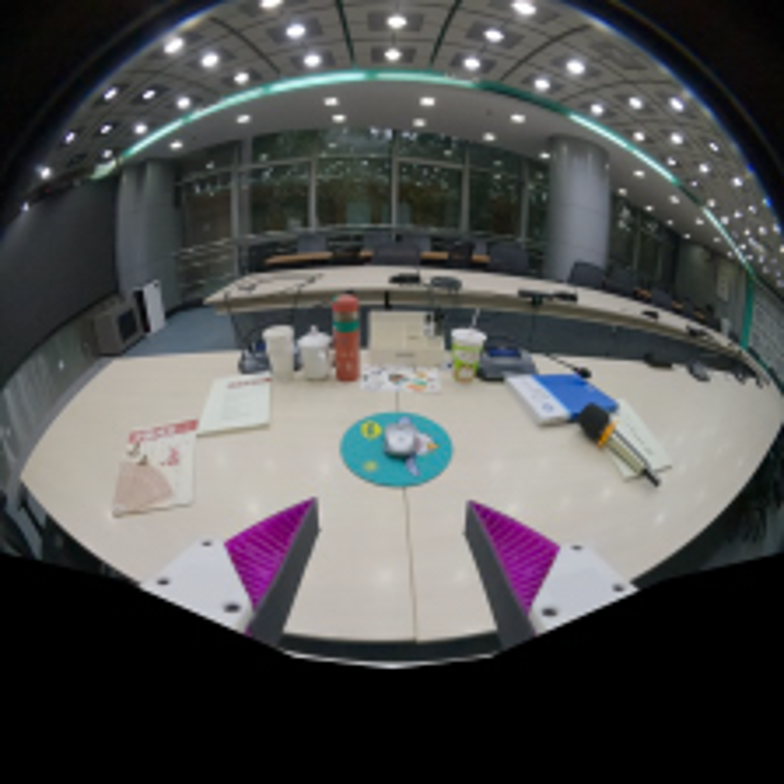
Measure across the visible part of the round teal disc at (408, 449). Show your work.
Real span: about 21.3 cm
Opposite edges: (341, 449), (449, 449)
Span in the image = 449 - 341 = 108 px
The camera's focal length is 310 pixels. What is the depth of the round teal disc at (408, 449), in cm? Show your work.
Depth = focal length * real span / span in the image = 310 * 21.3 / 108 = 61.1 cm
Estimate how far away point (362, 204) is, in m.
4.542
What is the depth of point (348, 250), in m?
2.702
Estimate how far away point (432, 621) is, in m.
0.303
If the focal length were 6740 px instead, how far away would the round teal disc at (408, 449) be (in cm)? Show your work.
Depth = focal length * real span / span in the image = 6740 * 21.3 / 108 = 1329.3 cm
